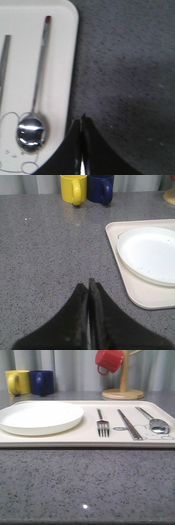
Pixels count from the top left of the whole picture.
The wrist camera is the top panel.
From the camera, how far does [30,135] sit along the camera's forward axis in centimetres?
21.4

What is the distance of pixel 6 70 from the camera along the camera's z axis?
0.239 metres

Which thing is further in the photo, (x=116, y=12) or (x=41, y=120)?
(x=116, y=12)

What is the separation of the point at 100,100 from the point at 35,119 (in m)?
0.084

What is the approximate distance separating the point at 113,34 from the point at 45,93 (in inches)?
4.71

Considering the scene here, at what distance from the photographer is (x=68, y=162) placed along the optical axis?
6.9cm

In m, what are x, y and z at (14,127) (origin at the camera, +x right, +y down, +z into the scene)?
(-0.092, 0.050, 0.223)

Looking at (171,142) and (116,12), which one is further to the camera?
(116,12)

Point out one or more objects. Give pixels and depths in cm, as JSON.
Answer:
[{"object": "spoon", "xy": [31, 132], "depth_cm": 21.5}]

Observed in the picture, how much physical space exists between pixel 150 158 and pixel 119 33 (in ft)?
0.516

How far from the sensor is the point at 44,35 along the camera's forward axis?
9.60 inches

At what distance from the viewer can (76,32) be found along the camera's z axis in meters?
0.244

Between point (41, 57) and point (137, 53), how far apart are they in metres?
0.126

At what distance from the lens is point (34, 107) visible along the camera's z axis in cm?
22.7

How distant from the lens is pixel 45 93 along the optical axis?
22.9cm

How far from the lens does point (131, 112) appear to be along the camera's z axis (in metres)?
0.220

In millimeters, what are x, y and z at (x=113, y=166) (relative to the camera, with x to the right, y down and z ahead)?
(9, 28, 66)
